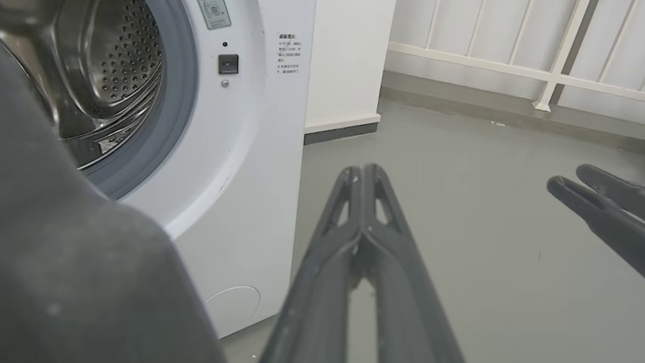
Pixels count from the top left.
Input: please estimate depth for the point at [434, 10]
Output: about 163.3 centimeters
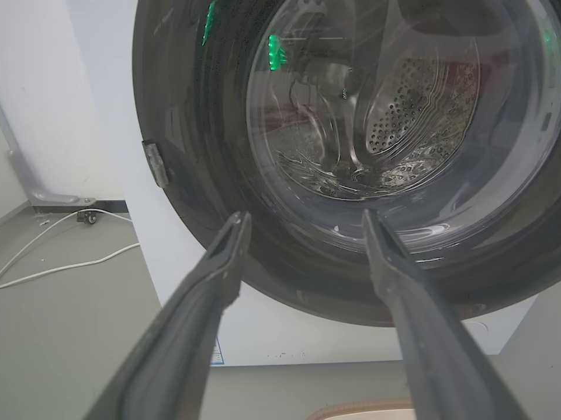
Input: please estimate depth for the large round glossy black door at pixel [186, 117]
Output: about 28.6 centimeters
